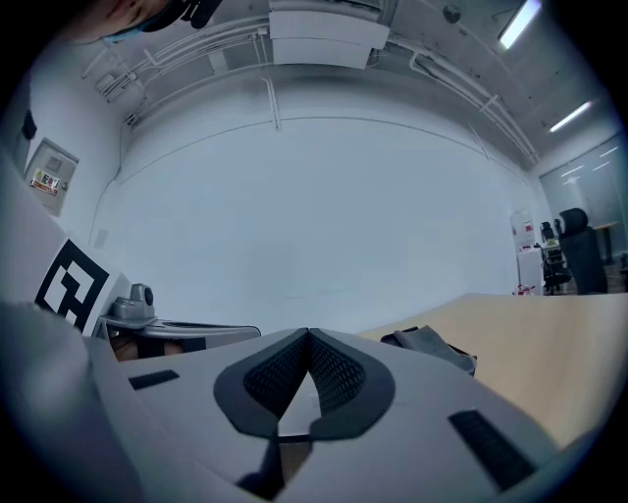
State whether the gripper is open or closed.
Closed, with the fingertips touching.
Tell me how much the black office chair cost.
I can't tell the chair's price from the photo.
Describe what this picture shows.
A fisheye view from a gripper with dark textured fingers shows a light wooden tabletop with a dark grey item on it, a large white wall, a black-and-white square marker on the left, and an office chair in the background on the right.
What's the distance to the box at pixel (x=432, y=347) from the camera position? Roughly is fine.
0.27 meters.
